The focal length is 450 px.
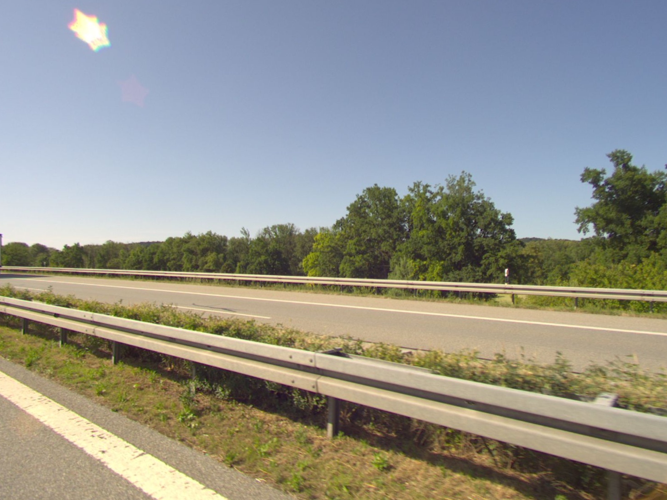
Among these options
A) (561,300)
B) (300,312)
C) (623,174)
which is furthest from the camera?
(623,174)

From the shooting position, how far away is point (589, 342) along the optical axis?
9.30 meters

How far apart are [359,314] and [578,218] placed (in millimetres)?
52059

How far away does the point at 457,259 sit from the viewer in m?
74.0

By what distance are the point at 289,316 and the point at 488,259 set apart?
64103 millimetres

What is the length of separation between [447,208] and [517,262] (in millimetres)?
14776

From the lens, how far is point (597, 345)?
29.6 feet

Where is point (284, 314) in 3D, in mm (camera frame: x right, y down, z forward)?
(-1565, 1998, 14471)

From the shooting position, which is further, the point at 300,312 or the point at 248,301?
the point at 248,301

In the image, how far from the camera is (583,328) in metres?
11.1

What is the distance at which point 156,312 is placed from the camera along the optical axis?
49.0ft

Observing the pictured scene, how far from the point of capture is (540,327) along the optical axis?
1119 centimetres

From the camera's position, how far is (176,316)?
1423cm

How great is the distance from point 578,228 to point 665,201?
1172 centimetres

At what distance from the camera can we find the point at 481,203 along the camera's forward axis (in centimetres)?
7997

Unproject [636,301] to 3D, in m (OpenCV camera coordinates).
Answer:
(10.58, 1.76, 16.13)

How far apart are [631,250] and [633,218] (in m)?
4.81

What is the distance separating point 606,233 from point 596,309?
5174 centimetres

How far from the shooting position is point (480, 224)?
75.1 m

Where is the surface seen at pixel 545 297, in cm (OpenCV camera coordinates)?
(817, 180, 1777)

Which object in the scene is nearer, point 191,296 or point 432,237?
point 191,296

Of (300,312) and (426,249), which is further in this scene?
(426,249)

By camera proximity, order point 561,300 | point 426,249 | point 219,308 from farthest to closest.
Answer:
point 426,249 → point 561,300 → point 219,308
